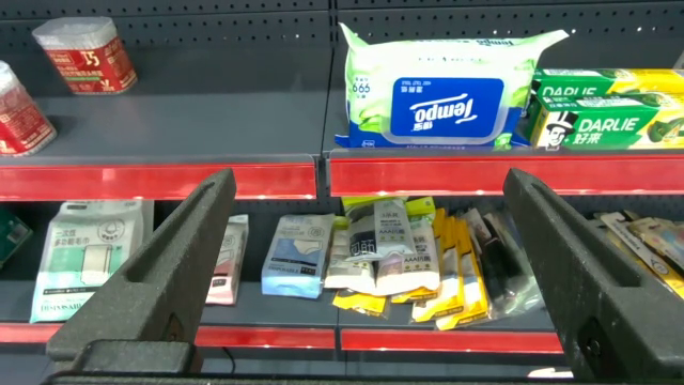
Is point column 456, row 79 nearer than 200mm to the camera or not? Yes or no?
no

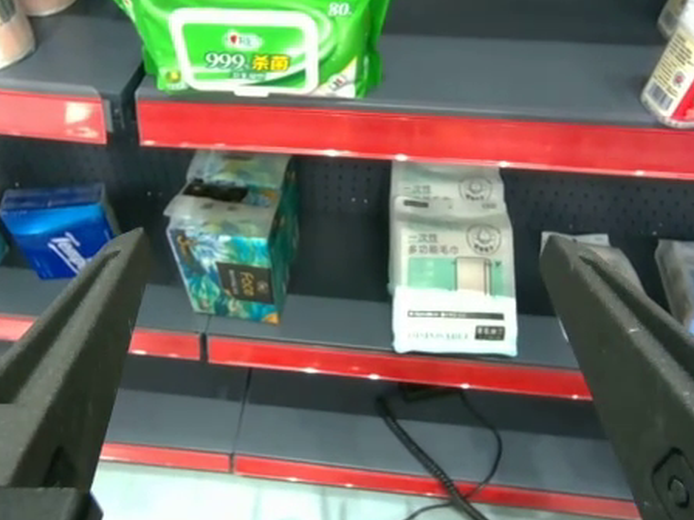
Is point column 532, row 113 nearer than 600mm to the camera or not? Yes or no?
yes

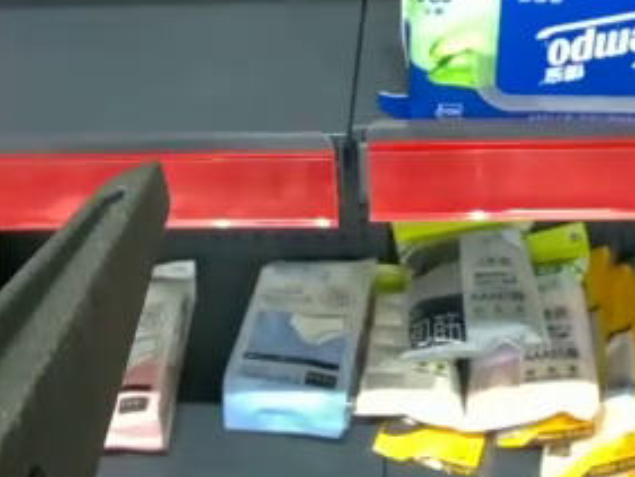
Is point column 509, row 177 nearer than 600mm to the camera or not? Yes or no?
yes

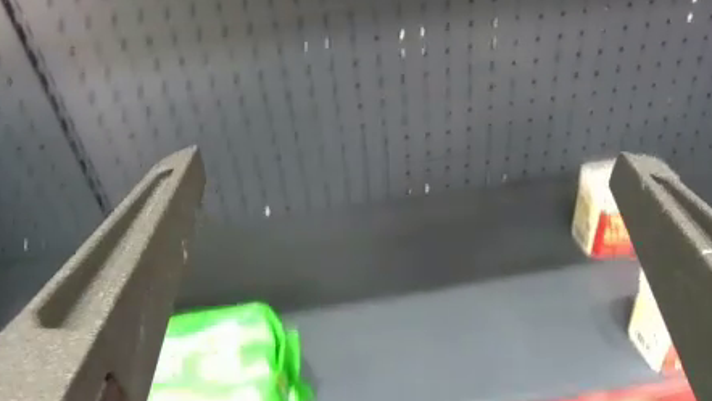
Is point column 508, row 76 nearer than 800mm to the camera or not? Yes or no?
yes

